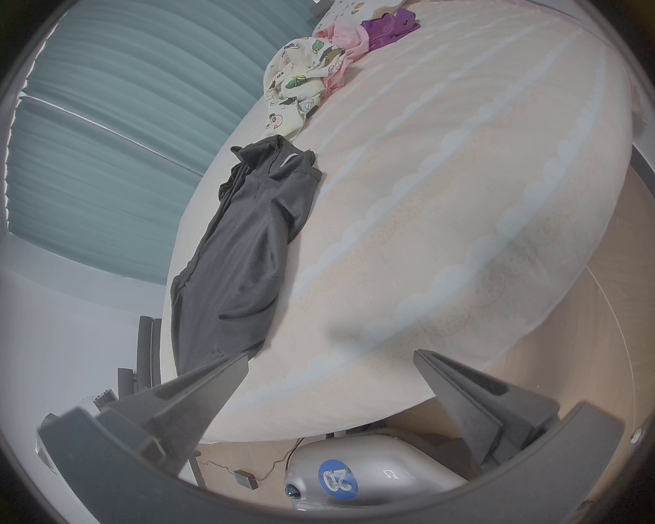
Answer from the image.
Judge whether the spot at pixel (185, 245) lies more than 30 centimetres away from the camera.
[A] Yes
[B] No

A

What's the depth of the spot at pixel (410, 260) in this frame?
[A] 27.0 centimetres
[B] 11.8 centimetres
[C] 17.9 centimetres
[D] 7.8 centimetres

B

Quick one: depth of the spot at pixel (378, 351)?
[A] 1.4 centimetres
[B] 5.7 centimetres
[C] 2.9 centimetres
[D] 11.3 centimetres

D

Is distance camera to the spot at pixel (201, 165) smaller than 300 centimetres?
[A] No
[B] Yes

B

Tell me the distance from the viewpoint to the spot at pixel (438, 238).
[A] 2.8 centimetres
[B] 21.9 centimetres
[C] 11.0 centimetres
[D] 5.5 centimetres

C

